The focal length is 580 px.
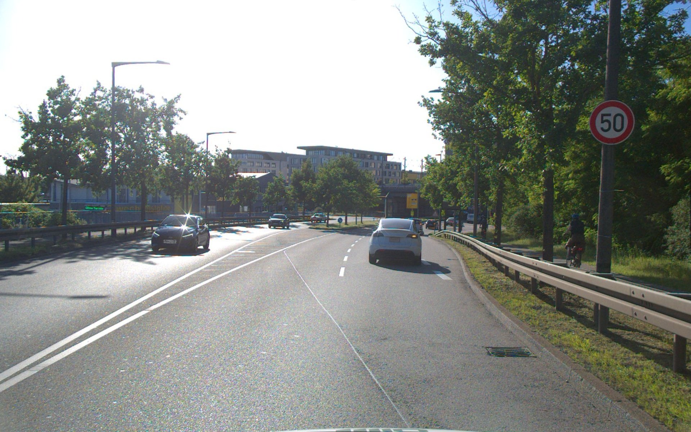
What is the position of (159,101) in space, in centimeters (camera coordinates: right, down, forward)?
(-1251, -689, 3791)

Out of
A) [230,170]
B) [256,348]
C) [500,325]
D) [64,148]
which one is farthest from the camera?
[230,170]

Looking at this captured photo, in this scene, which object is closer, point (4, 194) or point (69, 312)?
point (69, 312)

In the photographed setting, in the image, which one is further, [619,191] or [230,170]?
[230,170]

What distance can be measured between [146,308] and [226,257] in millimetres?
12366

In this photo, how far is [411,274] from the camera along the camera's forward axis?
1745 centimetres

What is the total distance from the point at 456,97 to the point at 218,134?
36.7 meters

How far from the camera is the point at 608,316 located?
7496mm

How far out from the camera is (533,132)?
41.4 ft

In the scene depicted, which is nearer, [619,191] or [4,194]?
[619,191]

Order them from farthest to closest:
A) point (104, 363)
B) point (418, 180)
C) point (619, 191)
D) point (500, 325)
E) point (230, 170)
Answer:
point (418, 180) > point (230, 170) > point (619, 191) > point (500, 325) > point (104, 363)

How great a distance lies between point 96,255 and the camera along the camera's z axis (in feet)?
66.8

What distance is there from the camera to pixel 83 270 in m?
15.5

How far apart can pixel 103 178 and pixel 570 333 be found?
1288 inches

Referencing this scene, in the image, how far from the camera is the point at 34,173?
73.7ft

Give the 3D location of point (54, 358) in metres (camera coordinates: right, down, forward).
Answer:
(-3.17, 1.48, 6.19)

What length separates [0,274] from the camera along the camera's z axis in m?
13.9

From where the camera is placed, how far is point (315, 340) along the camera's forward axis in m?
7.49

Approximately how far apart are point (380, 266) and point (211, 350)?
44.8 ft

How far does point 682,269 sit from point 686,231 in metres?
4.79

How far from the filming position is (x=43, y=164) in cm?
2160

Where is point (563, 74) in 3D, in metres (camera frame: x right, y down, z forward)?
(4.58, -2.83, 12.52)

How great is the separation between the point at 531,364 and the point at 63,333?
5874mm
